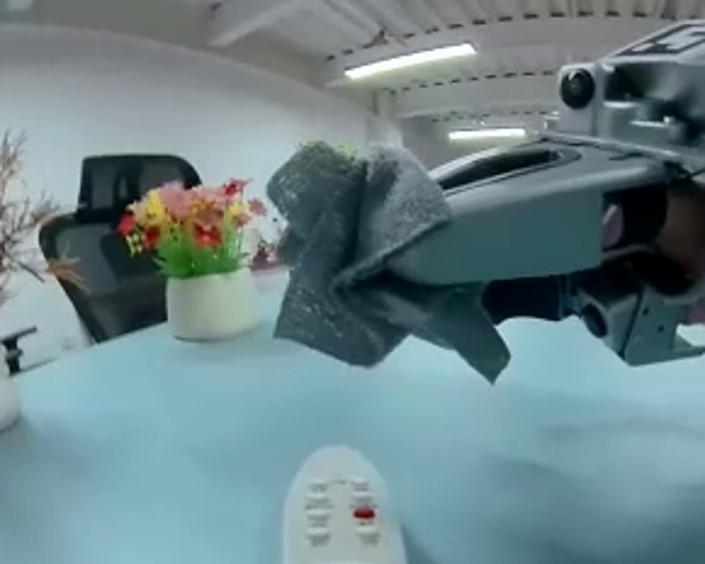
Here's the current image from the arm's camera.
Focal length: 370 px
please estimate depth for the spot at column 183, row 144
Use cm. No need to be exact. -> 329
How far is the spot at column 378, row 190 from me, looking through this camera? Use cm. No need to be exact. -> 11
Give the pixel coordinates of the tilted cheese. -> Not in the image
So how far away from us is the cloth seen at column 356, row 256 in this picture? Use cm. No need to be exact. -> 12
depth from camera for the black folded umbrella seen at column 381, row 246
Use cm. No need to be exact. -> Not in this picture
